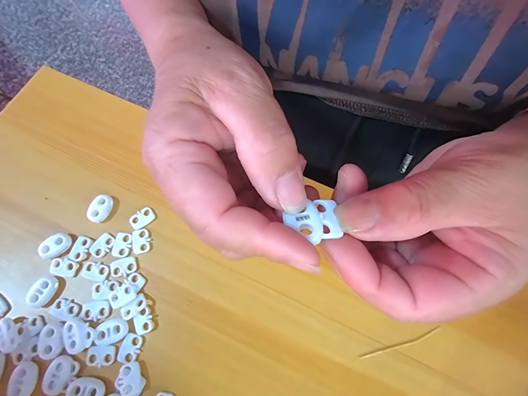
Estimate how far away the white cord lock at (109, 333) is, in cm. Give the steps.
Edges: (94, 340), (128, 328)
Actual size: about 2.5 cm
Apparent size = sqrt((128 - 94)^2 + (340 - 328)^2) = 36 px
Focal length: about 280 px
Depth = focal length * actual size / apparent size = 280 * 2.5 / 36 = 19.4 cm
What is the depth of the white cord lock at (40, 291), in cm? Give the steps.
Edges: (54, 277), (29, 305)
Actual size: about 2.7 cm
Apparent size = sqrt((54 - 29)^2 + (305 - 277)^2) = 38 px
Depth = focal length * actual size / apparent size = 280 * 2.7 / 38 = 19.9 cm
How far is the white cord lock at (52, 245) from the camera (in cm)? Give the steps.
Edges: (38, 255), (70, 236)
Actual size: about 2.7 cm
Apparent size = sqrt((70 - 38)^2 + (255 - 236)^2) = 37 px
Depth = focal length * actual size / apparent size = 280 * 2.7 / 37 = 20.4 cm
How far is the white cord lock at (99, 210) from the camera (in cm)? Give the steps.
Edges: (107, 194), (92, 222)
Actual size: about 2.4 cm
Apparent size = sqrt((107 - 92)^2 + (222 - 194)^2) = 32 px
Depth = focal length * actual size / apparent size = 280 * 2.4 / 32 = 21.0 cm
